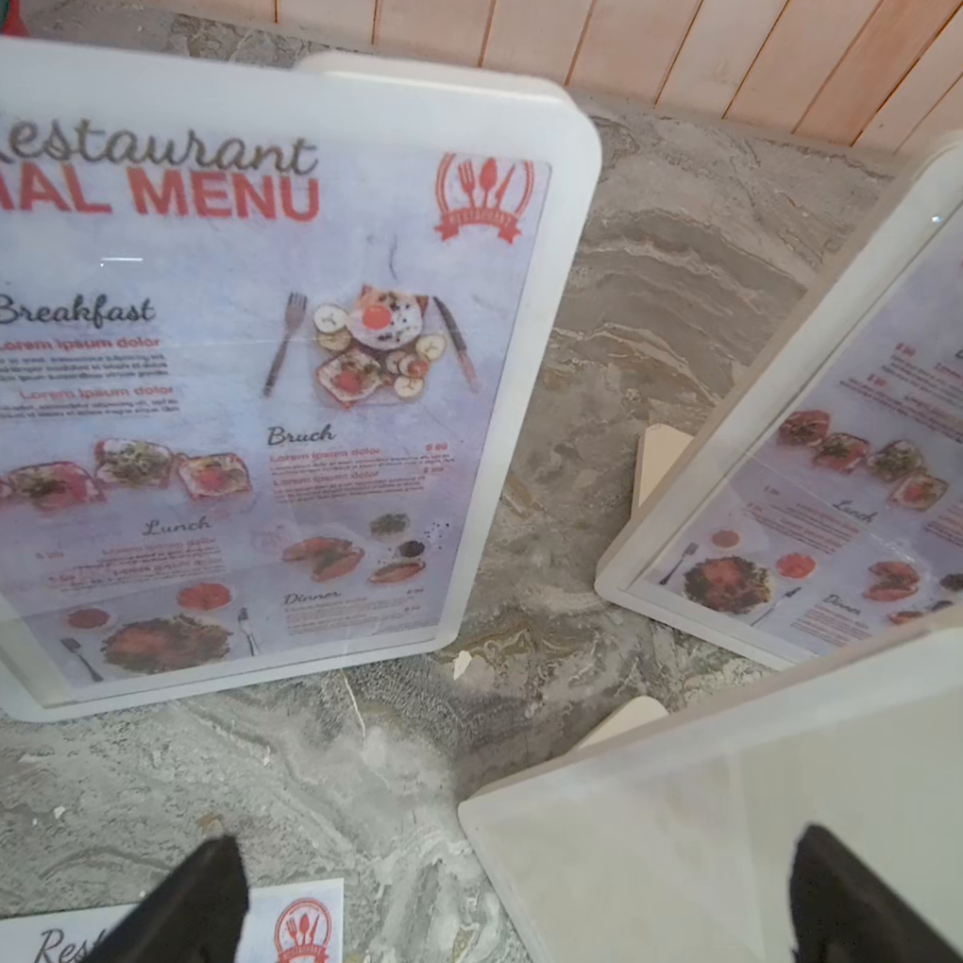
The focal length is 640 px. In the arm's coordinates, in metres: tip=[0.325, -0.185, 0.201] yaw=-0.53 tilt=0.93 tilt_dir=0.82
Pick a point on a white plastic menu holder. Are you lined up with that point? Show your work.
White plastic menu holder: pixel (112, 322)
Going straight down, the gripper lands at: (386, 826)
Error right in the picture ≈ -0.078 m
Error up in the picture ≈ 0.089 m
Picture right, in the arm's axes = (cos(yaw), sin(yaw)) = (cos(-0.53), sin(-0.53)) = (0.863, -0.506)
Picture up, in the arm's axes = (-sin(yaw), cos(yaw)) = (0.506, 0.863)
Move = error right · picture right + error up · picture up = -0.078 · (0.863, -0.506) + 0.089 · (0.506, 0.863) = (-0.022, 0.116) m
Target = tip + move = (0.325, -0.185) + (-0.022, 0.116) = (0.303, -0.069) m
Length of the move = √((-0.022)² + 0.116²) = 0.118 m
Lined up (within 0.02 m)? 0.118 ≥ 0.02, so no
